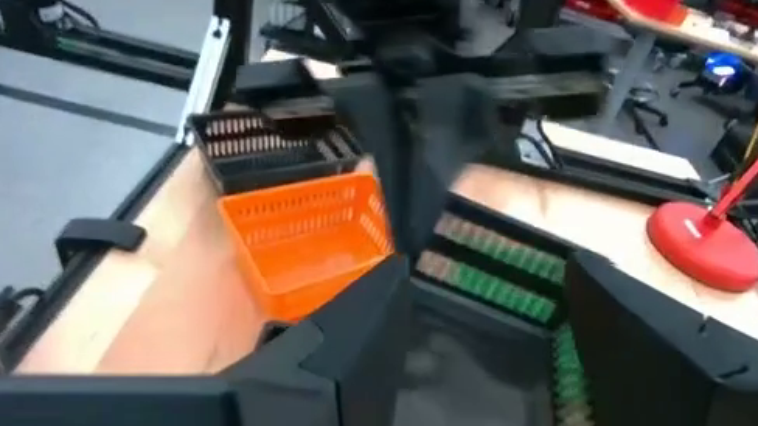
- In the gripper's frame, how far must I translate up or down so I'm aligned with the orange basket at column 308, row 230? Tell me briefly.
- You'd move 15.4 centimetres down.
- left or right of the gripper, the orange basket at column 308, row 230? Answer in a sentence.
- In this image, the orange basket at column 308, row 230 sits on the gripper's left.
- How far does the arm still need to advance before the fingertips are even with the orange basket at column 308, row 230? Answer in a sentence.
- The fingertips would draw level with the orange basket at column 308, row 230 after a forward move of 34.3 centimetres.
